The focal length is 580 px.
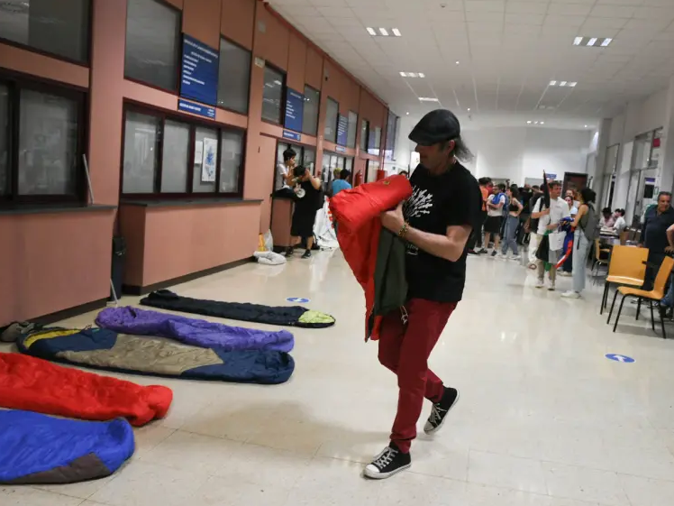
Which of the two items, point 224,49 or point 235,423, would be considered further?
point 224,49

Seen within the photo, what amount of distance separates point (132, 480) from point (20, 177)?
308 centimetres

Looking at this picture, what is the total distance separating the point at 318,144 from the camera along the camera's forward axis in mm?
11716

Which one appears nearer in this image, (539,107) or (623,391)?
(623,391)

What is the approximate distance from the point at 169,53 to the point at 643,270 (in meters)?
5.76

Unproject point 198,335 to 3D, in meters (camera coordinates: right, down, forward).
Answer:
(-1.01, 0.61, 4.24)

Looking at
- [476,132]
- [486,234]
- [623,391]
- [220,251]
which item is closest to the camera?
[623,391]

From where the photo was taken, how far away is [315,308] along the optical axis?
230 inches

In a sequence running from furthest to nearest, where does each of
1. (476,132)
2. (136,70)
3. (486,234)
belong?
(476,132)
(486,234)
(136,70)

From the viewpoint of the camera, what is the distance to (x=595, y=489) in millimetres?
2537

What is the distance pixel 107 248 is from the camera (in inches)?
202

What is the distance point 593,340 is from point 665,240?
2.96 metres

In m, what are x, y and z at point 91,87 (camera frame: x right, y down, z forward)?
(-2.10, -1.42, 5.06)

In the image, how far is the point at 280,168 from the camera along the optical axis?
9.89 m

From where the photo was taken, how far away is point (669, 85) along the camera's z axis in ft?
36.7

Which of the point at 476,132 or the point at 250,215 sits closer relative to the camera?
the point at 250,215

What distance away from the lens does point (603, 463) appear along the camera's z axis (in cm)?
281

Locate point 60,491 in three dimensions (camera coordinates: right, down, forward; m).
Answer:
(-1.07, 0.92, 2.27)

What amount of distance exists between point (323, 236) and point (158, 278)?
18.1 ft

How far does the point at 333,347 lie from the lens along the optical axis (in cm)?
450

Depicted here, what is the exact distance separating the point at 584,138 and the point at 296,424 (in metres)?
21.5

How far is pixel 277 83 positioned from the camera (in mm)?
9445

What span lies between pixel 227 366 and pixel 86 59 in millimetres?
3056
